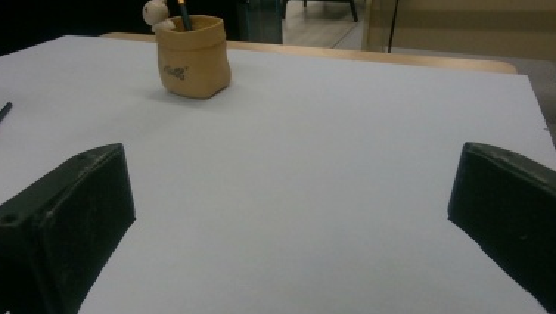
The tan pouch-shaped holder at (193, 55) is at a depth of 342 millimetres.
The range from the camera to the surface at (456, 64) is 463 millimetres.
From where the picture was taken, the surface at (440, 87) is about 359 millimetres away.
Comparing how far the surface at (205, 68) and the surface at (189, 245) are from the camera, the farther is the surface at (205, 68).
